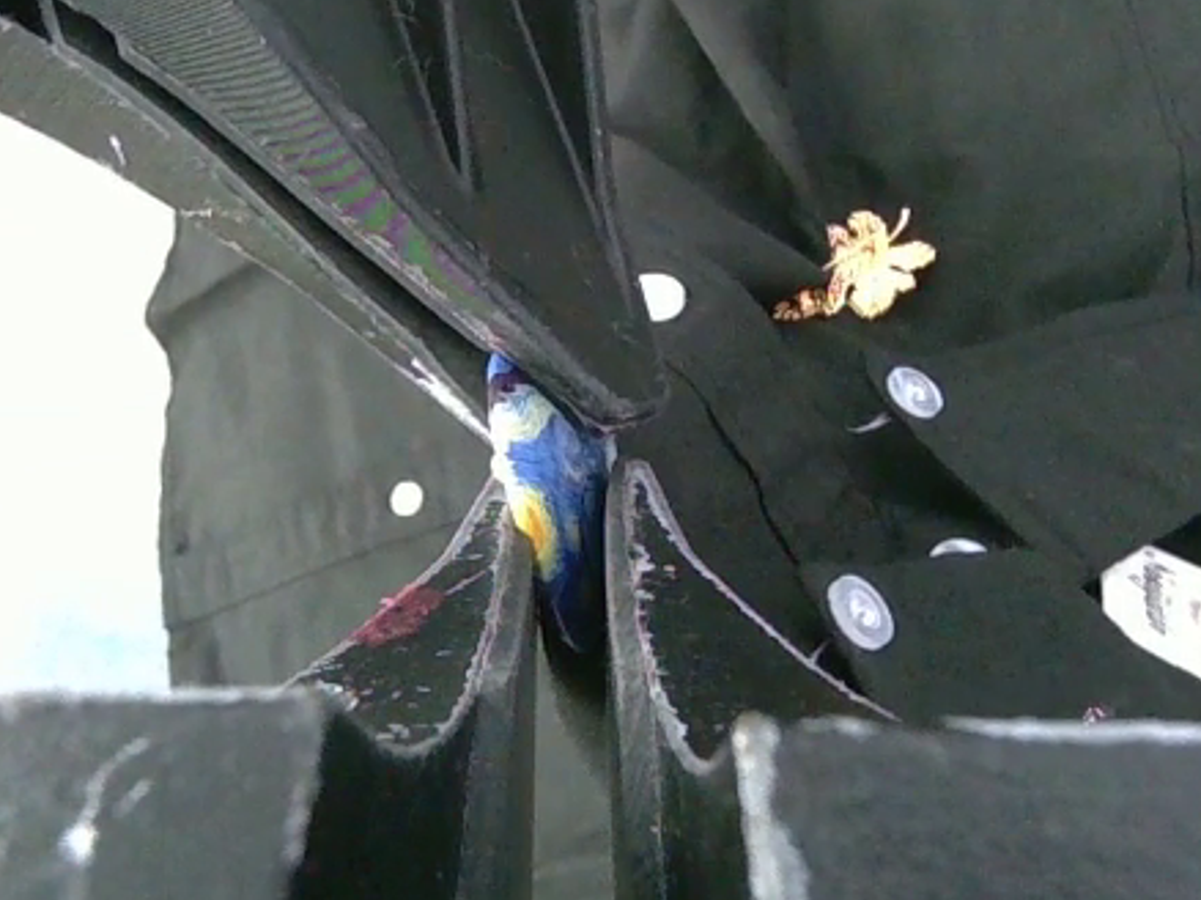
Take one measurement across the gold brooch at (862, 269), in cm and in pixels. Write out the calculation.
Real size ≈ 3.5 cm
Opposite edges: (830, 316), (905, 208)
Apparent size = √((905 - 830)² + (316 - 208)²) = 131 px
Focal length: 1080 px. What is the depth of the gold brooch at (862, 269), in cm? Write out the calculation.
Distance from the camera = focal length × real size / apparent size = 1080 × 3.5 / 131 = 28.9 cm
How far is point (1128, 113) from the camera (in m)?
0.261
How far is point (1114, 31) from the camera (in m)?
0.266
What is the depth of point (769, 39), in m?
0.312
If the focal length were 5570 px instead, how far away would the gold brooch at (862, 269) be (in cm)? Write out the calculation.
Distance from the camera = focal length × real size / apparent size = 5570 × 3.5 / 131 = 148.8 cm
